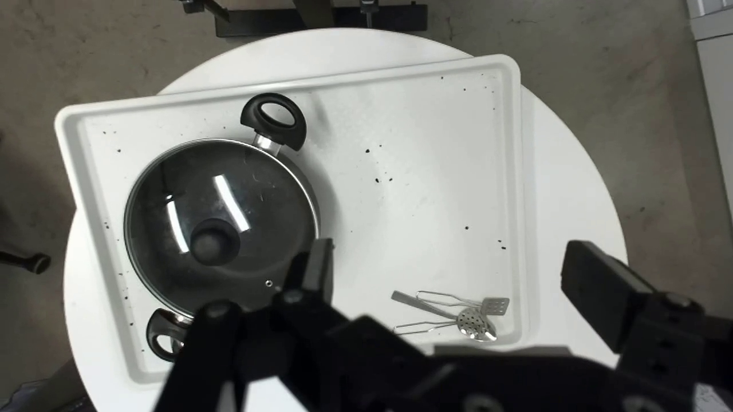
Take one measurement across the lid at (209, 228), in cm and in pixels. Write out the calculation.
Real span ≈ 25.3 cm
Edges: (126, 249), (310, 203)
Span in the image = sqrt((310 - 126)^2 + (249 - 203)^2) = 190 px
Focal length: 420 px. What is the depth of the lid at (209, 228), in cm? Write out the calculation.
Depth = focal length * real span / span in the image = 420 * 25.3 / 190 = 55.9 cm
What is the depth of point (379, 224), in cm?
63.0
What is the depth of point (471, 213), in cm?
62.5
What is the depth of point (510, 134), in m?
0.590
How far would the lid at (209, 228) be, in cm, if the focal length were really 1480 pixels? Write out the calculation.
Depth = focal length * real span / span in the image = 1480 * 25.3 / 190 = 197.1 cm
